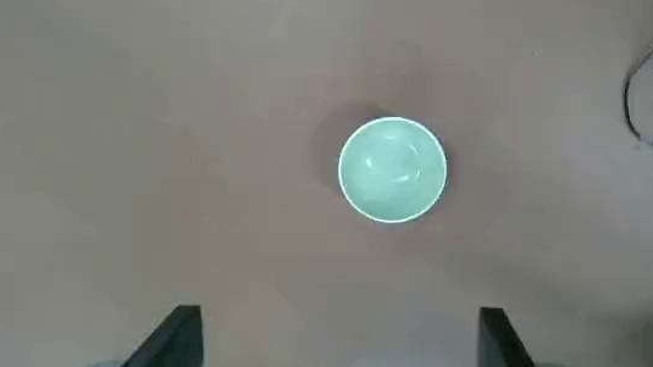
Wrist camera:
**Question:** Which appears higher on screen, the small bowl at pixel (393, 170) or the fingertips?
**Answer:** the small bowl at pixel (393, 170)

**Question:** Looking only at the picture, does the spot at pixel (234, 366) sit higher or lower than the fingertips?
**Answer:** lower

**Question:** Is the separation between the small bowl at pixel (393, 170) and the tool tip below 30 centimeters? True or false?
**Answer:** false

